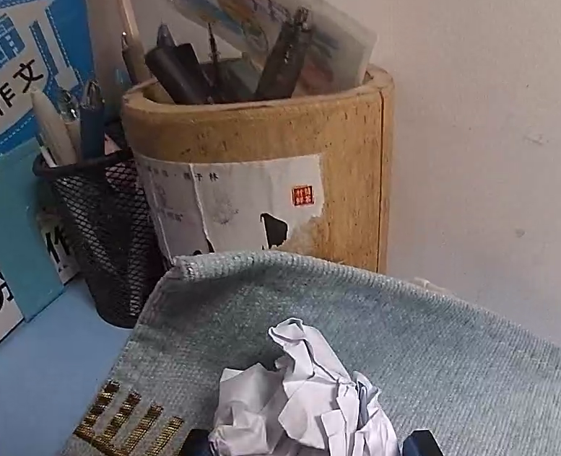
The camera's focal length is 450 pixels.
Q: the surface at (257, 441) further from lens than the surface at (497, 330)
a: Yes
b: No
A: b: No
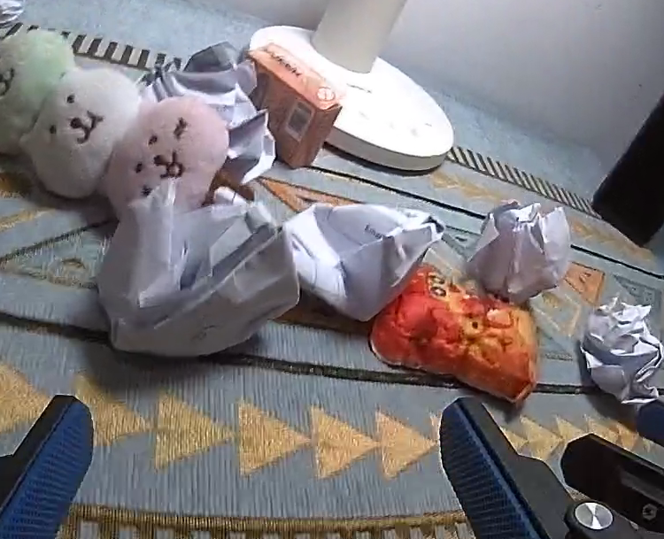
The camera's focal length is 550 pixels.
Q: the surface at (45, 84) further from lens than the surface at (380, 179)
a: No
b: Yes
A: a: No
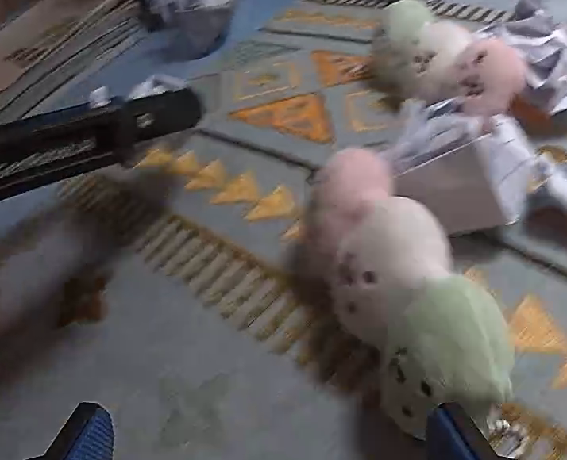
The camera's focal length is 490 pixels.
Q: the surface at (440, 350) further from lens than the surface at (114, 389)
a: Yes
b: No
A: b: No
